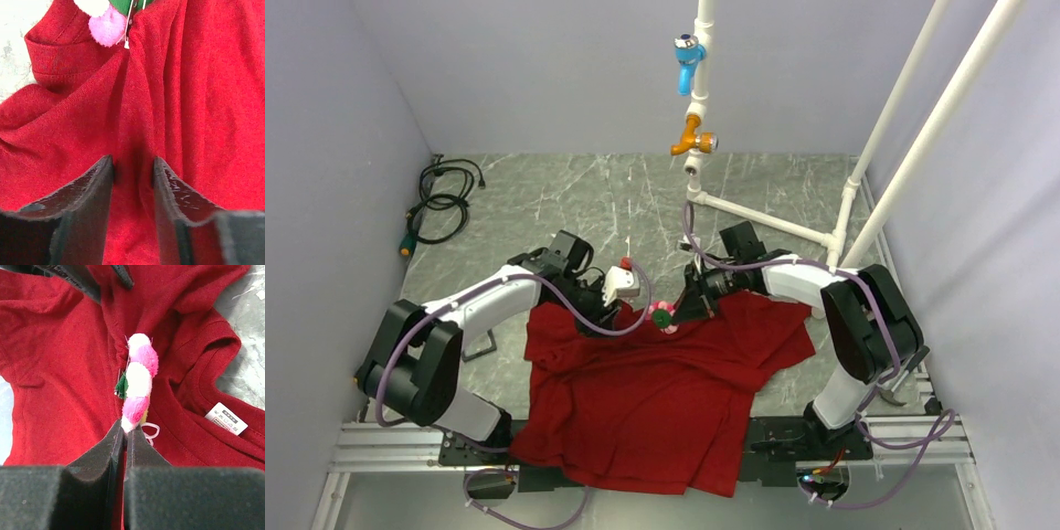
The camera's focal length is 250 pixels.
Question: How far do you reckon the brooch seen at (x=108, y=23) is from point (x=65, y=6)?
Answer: About 2.6 inches

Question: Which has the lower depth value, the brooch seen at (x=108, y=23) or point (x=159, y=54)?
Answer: The brooch seen at (x=108, y=23)

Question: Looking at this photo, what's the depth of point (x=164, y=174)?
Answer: About 4.3 inches

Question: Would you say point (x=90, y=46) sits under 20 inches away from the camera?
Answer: Yes

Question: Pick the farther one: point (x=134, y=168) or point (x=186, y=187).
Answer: Point (x=134, y=168)

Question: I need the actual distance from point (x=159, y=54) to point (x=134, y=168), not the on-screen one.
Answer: About 2.8 inches

